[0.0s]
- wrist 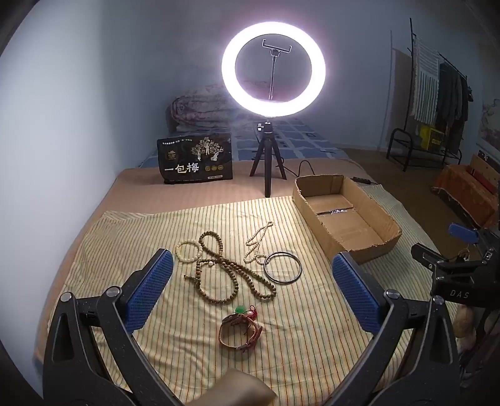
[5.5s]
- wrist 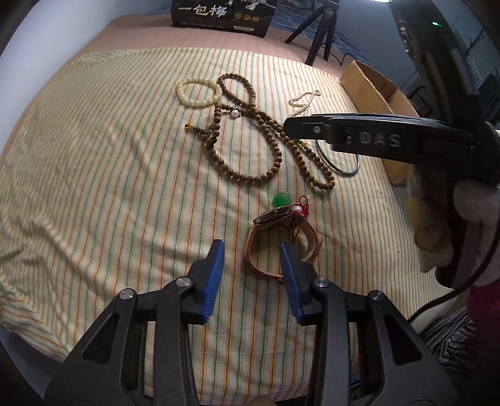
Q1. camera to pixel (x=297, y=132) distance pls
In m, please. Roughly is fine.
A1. 0.15 meters

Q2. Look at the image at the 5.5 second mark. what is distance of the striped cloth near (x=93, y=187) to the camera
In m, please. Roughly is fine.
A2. 0.13 meters

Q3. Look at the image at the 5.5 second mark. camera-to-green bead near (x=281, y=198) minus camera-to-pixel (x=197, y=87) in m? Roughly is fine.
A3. -0.04 meters

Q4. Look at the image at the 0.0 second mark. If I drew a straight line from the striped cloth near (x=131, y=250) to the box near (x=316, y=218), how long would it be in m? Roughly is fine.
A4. 0.40 meters

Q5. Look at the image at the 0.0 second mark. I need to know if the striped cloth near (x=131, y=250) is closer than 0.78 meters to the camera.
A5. yes

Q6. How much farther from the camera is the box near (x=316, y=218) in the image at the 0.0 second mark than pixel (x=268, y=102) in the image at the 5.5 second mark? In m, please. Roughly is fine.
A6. 0.14 meters

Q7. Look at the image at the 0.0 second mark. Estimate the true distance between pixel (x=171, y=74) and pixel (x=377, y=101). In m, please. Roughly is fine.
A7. 2.05 meters

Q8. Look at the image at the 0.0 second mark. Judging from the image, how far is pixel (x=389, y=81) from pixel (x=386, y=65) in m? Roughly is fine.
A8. 0.20 meters

